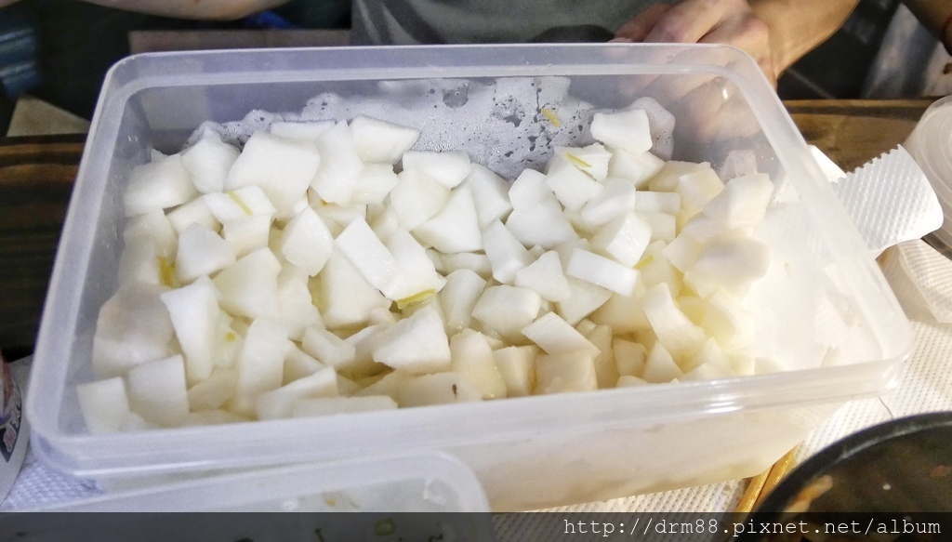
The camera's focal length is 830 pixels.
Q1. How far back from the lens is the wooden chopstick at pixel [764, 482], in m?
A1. 0.25 m

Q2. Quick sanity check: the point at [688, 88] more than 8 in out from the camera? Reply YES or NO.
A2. YES

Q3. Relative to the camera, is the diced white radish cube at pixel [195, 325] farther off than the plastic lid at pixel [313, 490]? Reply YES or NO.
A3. YES

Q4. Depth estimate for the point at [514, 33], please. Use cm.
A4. 36 cm

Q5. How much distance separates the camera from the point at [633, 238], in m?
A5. 0.27 m

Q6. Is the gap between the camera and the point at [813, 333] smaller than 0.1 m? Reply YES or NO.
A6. NO

